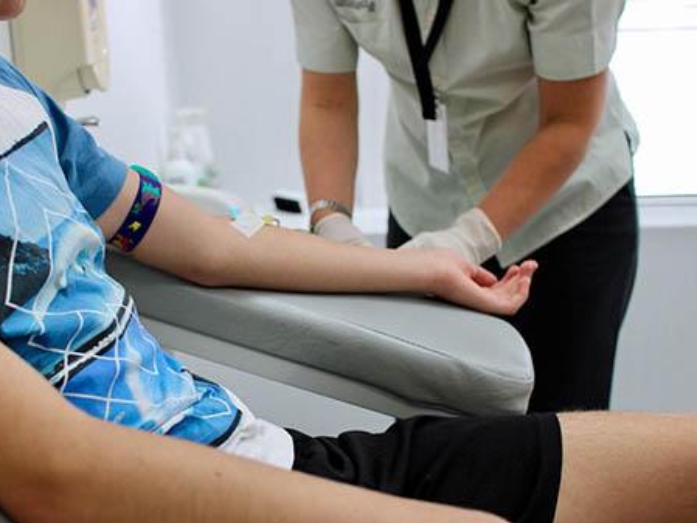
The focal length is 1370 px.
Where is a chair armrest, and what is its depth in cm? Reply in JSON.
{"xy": [356, 339], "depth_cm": 131.1}
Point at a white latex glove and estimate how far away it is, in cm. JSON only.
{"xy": [463, 238], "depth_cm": 157.8}
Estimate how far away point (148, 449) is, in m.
0.989
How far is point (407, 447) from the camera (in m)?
1.267
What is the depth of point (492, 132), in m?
1.710
